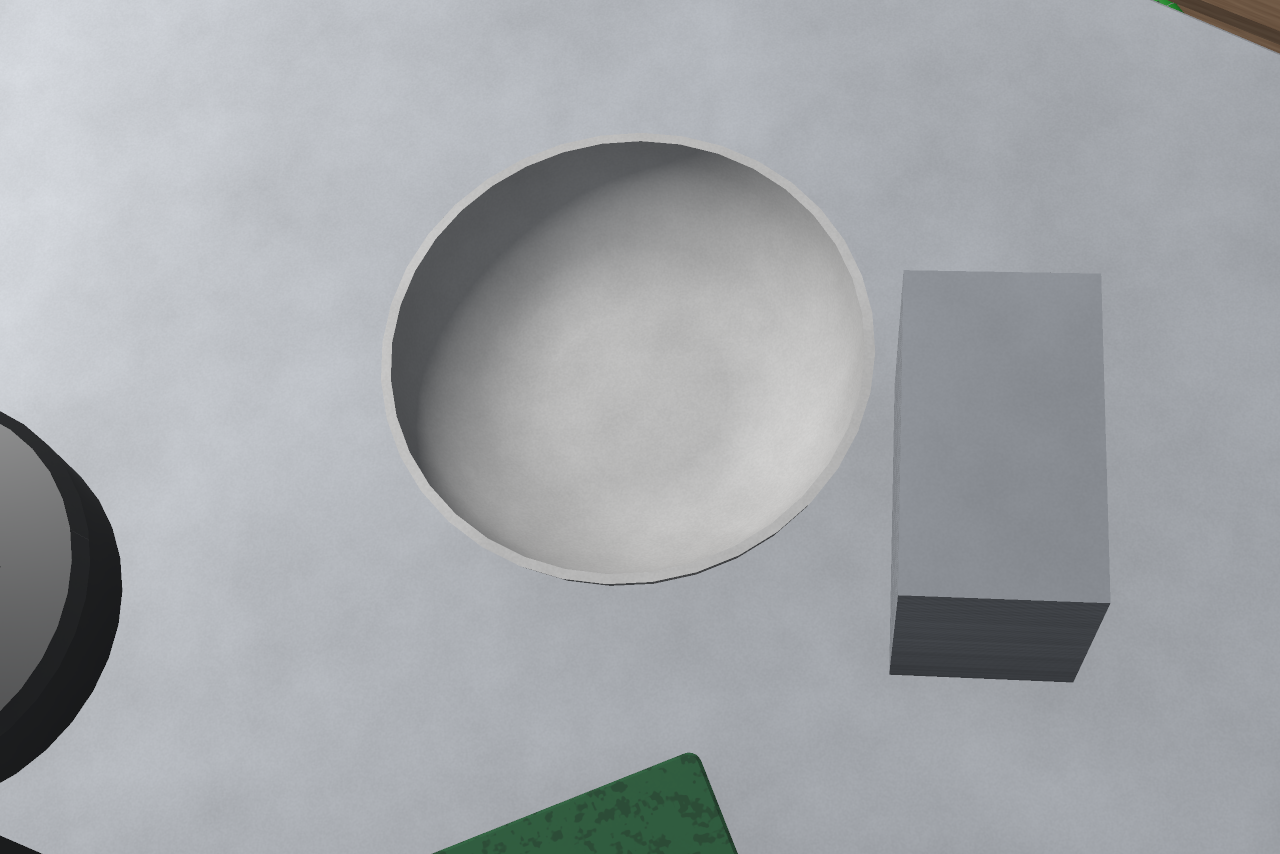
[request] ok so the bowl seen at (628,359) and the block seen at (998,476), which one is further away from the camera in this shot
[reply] bowl
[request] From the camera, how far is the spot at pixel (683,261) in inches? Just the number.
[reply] 23.2
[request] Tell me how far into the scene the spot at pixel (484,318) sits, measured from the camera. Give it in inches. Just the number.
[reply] 23.0
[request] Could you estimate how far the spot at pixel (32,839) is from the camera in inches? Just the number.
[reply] 21.5
